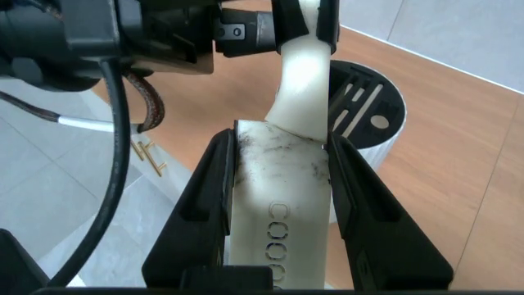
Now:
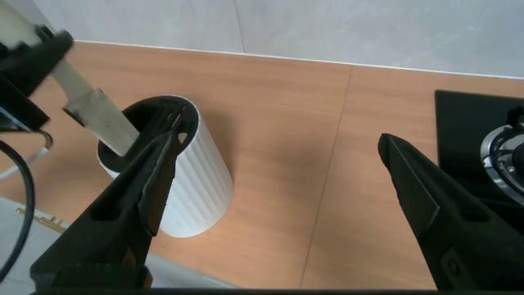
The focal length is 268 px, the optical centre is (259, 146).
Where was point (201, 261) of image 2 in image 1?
hidden
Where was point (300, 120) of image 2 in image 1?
[446, 138]
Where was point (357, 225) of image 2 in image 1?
out of view
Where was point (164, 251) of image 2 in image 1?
hidden
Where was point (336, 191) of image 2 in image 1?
[490, 238]
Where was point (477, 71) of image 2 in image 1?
out of view
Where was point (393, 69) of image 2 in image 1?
out of view
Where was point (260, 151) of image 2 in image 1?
[397, 157]
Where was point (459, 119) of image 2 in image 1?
out of view
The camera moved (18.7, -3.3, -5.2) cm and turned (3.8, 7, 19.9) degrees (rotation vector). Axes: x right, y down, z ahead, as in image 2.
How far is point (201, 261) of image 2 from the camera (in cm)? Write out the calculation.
In image 1: hidden, so can't triangulate
Depth by eye ≈ 43.1 cm
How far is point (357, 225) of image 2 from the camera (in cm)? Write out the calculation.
In image 1: out of view, so can't triangulate
Depth by eye ≈ 43.2 cm
